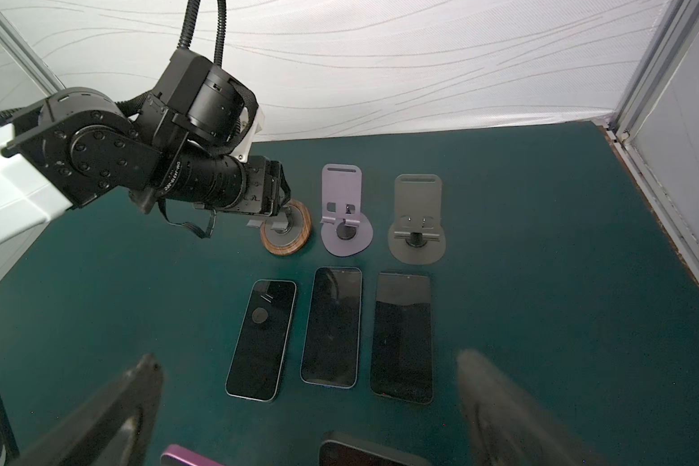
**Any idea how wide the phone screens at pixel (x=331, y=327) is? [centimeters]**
Probably around 7.0 centimeters.

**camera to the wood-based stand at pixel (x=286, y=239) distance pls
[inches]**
Somewhere near 19.4 inches.

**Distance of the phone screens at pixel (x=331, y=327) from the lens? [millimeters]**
It's 407 millimeters away.

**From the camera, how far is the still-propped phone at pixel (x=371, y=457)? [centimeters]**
17.2 centimeters or so.

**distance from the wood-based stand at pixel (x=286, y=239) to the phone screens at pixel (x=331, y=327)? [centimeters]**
My estimate is 14.7 centimeters.

